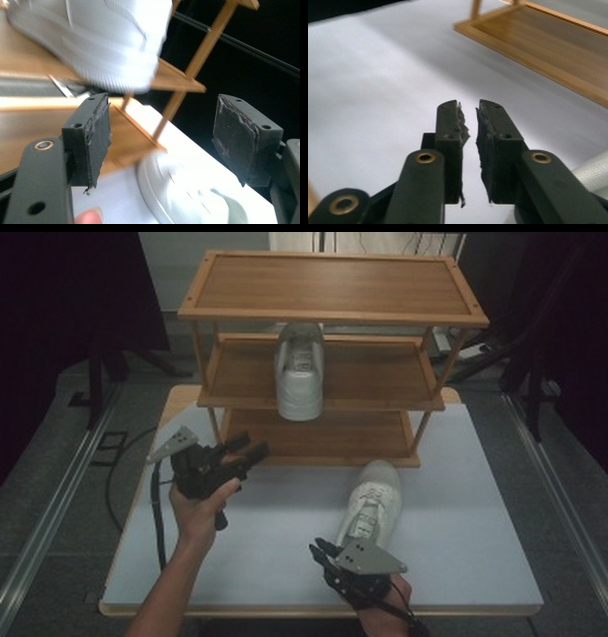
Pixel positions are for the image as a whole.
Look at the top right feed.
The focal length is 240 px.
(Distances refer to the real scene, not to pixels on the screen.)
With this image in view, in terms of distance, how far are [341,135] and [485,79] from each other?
0.185 meters

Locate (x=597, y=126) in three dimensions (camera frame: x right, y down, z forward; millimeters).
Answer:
(158, 17, 274)

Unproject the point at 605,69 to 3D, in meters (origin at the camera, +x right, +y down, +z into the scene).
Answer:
(0.218, -0.064, 0.357)

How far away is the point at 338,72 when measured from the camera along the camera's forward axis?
0.974 ft

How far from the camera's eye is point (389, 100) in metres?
0.269

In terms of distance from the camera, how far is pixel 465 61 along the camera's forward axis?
342 mm

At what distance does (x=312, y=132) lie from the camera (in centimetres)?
22.8

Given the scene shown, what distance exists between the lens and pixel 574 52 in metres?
0.384

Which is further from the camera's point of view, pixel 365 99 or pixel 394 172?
pixel 365 99

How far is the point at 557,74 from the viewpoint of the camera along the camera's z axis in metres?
0.326

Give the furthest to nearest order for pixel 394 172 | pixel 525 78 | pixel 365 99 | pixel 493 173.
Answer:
1. pixel 525 78
2. pixel 365 99
3. pixel 394 172
4. pixel 493 173

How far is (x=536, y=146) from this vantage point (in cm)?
24.4

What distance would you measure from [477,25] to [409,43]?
132 millimetres

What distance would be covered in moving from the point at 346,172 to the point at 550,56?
322 mm

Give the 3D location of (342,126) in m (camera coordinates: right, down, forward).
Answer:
(-0.118, 0.015, 0.237)

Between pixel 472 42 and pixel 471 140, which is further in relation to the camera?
pixel 472 42

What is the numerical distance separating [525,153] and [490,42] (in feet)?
1.068

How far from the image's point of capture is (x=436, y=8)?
1.534 feet

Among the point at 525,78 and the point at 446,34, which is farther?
the point at 446,34

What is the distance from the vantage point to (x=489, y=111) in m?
0.095

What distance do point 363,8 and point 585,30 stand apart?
1065 millimetres

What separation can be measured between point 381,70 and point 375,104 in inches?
2.61

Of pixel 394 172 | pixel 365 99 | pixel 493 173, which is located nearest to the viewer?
pixel 493 173
